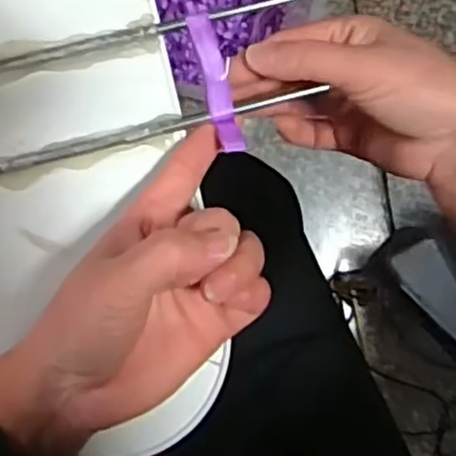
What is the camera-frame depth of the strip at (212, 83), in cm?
32.1
